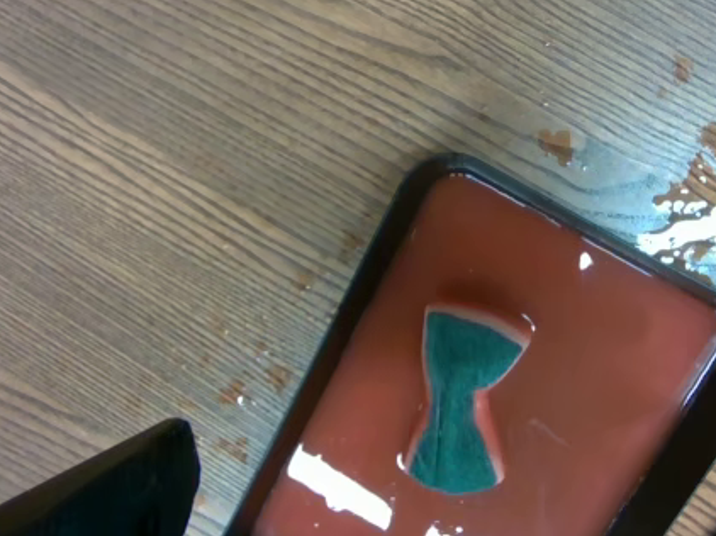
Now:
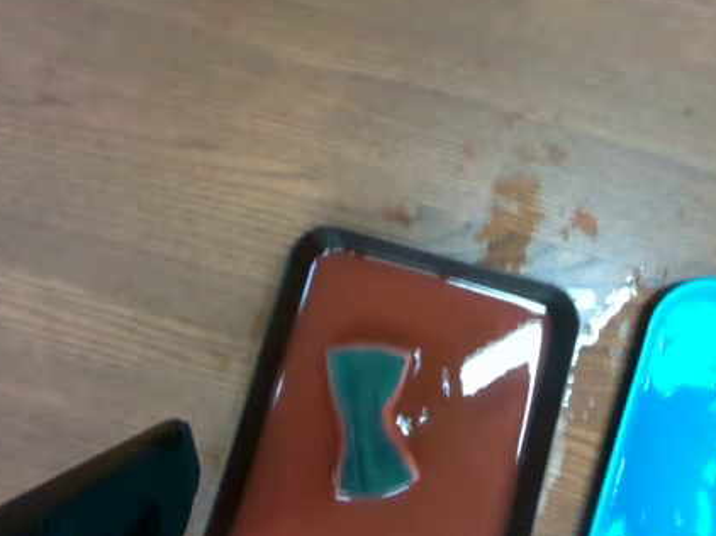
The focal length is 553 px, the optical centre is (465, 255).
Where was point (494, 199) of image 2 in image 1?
[698, 150]
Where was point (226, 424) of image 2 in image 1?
[299, 349]
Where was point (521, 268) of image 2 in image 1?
[707, 257]
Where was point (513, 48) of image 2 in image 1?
out of view
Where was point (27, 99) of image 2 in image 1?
out of view
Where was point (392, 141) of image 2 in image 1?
[576, 33]
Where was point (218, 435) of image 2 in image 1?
[287, 358]
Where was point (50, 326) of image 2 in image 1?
[123, 188]
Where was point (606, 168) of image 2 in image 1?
out of view
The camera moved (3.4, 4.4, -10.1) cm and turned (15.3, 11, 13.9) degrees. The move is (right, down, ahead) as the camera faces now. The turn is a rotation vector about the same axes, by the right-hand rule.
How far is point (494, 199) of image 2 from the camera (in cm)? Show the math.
In image 1: (698, 150)
Lens distortion: small
Without the rotation = (698, 150) rotated by (-15.3, -11, -13.9) degrees = (566, 263)
Disparity in x = 566 − 494 = 72 px
Pixels from centre = 566 − 465 = 101 px
Depth = (focal length × move right − pixels from centre × move ahead) ÷ disparity = (553 × 3.4 − 101 × (-10.1)) ÷ 72 = (1880.2 − (-1020.1)) ÷ 72 = 2900.3 ÷ 72 = 40.3 cm
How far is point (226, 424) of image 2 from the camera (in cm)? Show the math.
In image 1: (299, 349)
Lens distortion: small
Without the rotation = (299, 349) rotated by (-15.3, -11, -13.9) degrees = (204, 587)
Disparity in y = 587 − 424 = 163 px
Pixels from centre = 587 − 255 = 332 px
Depth = (focal length × move down − pixels from centre × move ahead) ÷ disparity = (553 × 4.4 − 332 × (-10.1)) ÷ 163 = (2433.2 − (-3353.2)) ÷ 163 = 5786.4 ÷ 163 = 35.5 cm
